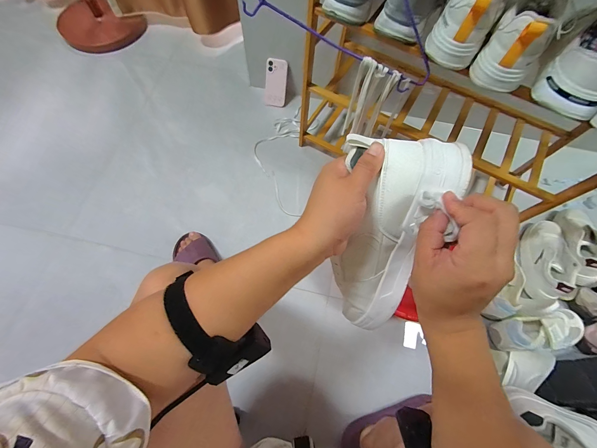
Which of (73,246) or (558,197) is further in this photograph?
(73,246)

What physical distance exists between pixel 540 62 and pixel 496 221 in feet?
1.722

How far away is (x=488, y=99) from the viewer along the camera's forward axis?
0.730m

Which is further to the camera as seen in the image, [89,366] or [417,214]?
[417,214]

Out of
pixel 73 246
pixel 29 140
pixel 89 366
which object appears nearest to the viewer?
pixel 89 366

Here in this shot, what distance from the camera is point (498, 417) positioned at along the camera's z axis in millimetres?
224

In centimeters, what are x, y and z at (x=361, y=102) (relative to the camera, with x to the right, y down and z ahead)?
(13.8, -26.3, 56.7)

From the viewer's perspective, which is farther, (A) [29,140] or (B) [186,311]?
(A) [29,140]

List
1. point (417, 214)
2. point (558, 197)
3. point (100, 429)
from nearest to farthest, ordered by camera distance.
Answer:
point (100, 429), point (417, 214), point (558, 197)

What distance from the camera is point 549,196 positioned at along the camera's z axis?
2.002ft

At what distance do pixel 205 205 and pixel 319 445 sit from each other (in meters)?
0.741

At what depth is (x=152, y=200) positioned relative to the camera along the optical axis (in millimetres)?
871

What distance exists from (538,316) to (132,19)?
183.8cm

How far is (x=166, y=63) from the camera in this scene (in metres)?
1.087

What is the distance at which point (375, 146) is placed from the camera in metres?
0.244

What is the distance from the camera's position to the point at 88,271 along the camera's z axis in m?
0.798

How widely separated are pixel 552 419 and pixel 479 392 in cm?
54.3

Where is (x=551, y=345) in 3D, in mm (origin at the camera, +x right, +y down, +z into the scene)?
(631, 303, 652)

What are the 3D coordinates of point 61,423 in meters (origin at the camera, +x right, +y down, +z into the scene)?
(-0.147, 0.124, 0.162)

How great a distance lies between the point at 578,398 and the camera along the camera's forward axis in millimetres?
609

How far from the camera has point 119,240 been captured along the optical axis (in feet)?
2.708

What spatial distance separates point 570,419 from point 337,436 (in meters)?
0.490

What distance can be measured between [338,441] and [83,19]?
1.814m
